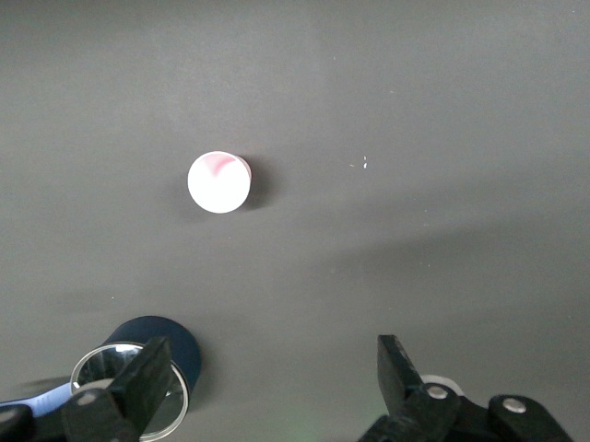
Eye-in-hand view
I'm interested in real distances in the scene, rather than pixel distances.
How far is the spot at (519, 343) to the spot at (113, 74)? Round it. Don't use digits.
twenty-nine inches
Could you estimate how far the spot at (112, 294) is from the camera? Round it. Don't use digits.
twenty-two inches
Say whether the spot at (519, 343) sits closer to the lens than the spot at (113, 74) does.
nope
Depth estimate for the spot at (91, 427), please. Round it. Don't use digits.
three inches
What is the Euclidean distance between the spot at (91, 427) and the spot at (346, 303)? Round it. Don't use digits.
nineteen inches
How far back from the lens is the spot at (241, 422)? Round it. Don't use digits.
twenty-five inches
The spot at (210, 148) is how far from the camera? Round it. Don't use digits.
twenty inches
